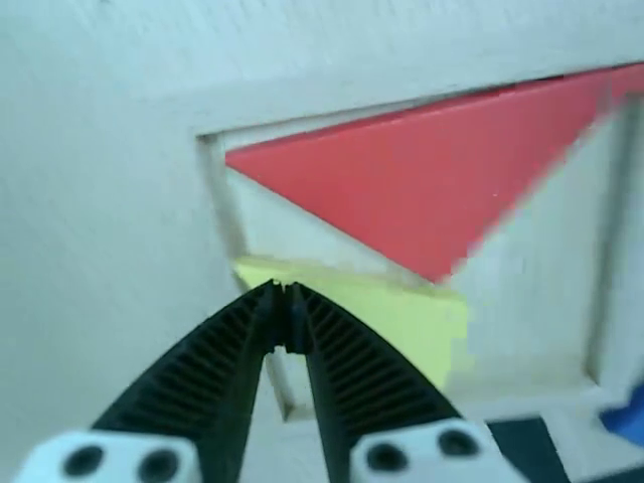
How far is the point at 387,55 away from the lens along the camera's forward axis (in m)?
0.110

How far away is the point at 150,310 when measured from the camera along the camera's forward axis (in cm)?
14.5

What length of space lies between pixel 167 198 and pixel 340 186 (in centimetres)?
4.8

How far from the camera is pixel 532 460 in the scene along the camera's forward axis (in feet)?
0.574

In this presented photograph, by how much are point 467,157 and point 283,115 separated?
0.158 feet

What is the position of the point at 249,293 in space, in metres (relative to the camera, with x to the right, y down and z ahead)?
(-0.017, 0.015, 0.118)

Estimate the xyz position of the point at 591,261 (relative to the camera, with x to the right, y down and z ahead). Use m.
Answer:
(0.078, 0.007, 0.131)

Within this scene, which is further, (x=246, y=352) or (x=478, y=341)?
(x=478, y=341)

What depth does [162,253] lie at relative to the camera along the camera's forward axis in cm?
13.5

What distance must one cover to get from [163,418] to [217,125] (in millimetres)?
70

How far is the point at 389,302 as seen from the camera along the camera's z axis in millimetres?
138

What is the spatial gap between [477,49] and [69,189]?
0.113 metres

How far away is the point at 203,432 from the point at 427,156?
8.2cm

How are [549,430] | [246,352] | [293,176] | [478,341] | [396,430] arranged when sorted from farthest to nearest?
[549,430]
[478,341]
[293,176]
[246,352]
[396,430]

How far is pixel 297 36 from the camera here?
10.9 centimetres

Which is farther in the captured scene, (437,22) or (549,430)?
(549,430)

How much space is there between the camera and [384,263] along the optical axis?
0.445ft

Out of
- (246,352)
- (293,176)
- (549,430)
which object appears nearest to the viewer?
(246,352)

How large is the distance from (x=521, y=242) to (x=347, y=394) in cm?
7.3

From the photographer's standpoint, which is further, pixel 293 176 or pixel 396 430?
pixel 293 176

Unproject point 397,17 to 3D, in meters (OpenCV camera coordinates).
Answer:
(0.019, -0.051, 0.106)

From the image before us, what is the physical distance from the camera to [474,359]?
0.494ft

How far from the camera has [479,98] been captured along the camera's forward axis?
0.112m
